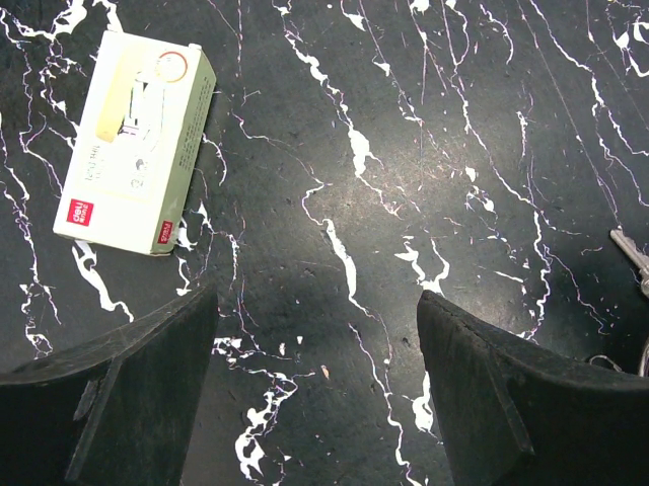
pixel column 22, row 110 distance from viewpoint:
0.242 metres
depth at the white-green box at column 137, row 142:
0.205 metres
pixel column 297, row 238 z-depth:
0.238 metres
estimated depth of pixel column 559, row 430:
0.059 metres
